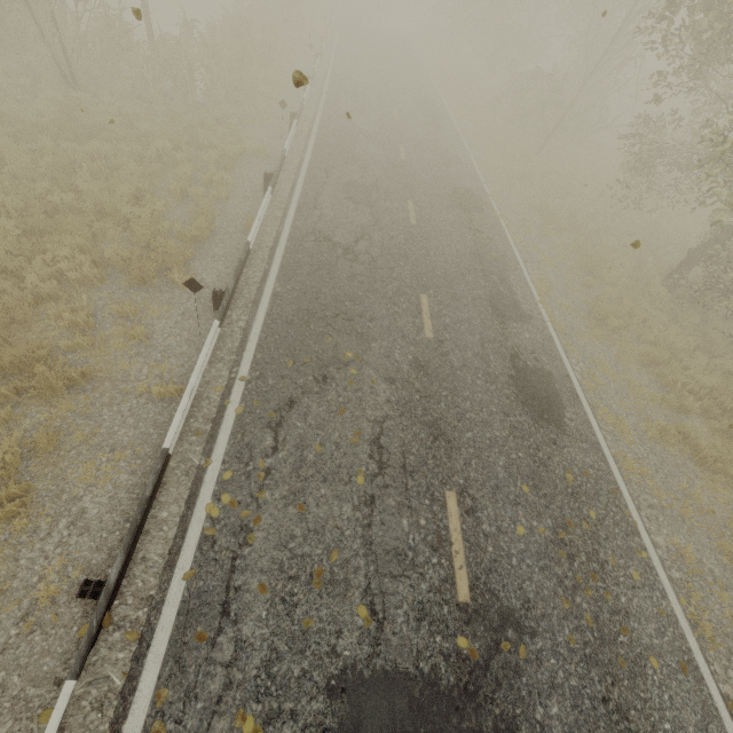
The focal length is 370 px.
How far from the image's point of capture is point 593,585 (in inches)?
217

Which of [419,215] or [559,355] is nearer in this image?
[559,355]

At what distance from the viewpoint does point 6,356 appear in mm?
5281

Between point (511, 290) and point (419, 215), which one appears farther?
point (419, 215)

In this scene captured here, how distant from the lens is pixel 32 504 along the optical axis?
15.4 feet

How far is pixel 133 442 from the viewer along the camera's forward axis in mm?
5465

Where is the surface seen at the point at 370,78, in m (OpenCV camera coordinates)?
(0.24, -17.16, 21.83)

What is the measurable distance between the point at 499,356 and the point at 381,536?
196 inches

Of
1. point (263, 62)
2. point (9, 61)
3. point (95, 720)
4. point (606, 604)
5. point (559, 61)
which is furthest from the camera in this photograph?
point (559, 61)

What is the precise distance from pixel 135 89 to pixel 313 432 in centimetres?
1519

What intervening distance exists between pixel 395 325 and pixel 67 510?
6.28 meters

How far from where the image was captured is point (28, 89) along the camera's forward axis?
37.9 feet

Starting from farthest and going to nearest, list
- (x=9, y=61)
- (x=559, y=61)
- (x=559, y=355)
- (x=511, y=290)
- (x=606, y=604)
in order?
(x=559, y=61) → (x=9, y=61) → (x=511, y=290) → (x=559, y=355) → (x=606, y=604)

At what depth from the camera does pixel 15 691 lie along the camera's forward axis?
3662 mm

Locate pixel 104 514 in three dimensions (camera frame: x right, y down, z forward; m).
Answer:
(-3.43, 1.94, 4.80)

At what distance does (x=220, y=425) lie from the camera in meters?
5.81

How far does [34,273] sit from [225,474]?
5608 mm

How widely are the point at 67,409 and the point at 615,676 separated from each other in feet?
27.9

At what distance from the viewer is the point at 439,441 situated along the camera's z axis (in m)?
6.43

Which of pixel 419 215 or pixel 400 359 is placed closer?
pixel 400 359

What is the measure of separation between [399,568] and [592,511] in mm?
3733

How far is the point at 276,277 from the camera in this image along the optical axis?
838cm

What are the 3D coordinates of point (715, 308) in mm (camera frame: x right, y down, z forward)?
(10794, -1790, 11344)
